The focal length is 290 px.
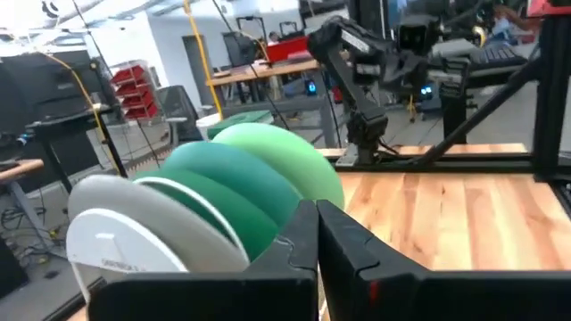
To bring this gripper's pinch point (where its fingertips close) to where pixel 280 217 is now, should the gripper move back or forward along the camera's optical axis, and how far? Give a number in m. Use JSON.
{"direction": "forward", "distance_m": 0.155}

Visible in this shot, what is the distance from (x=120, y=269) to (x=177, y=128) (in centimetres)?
351.5

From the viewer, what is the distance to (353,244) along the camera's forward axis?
69mm

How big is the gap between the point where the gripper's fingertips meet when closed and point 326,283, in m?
0.030

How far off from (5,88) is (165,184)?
293.6cm

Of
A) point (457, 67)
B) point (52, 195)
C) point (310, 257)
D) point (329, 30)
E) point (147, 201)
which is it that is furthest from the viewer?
point (52, 195)

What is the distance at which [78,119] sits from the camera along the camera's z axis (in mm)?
2544

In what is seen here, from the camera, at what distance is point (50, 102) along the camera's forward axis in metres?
2.451

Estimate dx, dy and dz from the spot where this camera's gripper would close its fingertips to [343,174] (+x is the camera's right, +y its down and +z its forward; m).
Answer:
(0.139, 0.010, 0.678)

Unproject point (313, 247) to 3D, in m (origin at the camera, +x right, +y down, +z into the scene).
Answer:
(0.006, 0.020, 0.068)

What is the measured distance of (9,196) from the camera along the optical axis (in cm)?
235.5

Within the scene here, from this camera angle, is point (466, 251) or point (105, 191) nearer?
point (105, 191)

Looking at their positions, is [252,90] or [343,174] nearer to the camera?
[343,174]

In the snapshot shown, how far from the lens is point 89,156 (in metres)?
3.750

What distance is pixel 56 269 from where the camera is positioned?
226.2cm

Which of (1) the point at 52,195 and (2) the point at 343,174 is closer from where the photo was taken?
(2) the point at 343,174

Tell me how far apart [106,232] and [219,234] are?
104mm

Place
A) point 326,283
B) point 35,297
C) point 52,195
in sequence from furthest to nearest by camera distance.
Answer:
point 52,195
point 35,297
point 326,283

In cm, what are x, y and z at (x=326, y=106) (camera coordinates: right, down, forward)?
(35.7, -53.7, 272.2)

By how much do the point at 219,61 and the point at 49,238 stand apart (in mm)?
3724

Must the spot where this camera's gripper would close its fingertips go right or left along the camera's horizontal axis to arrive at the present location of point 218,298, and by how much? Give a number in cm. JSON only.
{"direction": "left", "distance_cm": 1.9}

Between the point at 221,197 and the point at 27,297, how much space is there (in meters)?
2.659

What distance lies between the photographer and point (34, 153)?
8.666 feet

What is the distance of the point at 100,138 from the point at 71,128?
22.9 cm

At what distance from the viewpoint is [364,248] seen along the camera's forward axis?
0.220ft

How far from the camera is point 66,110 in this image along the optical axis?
2.531m

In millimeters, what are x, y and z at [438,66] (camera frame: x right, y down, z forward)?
(238, -154, 454)
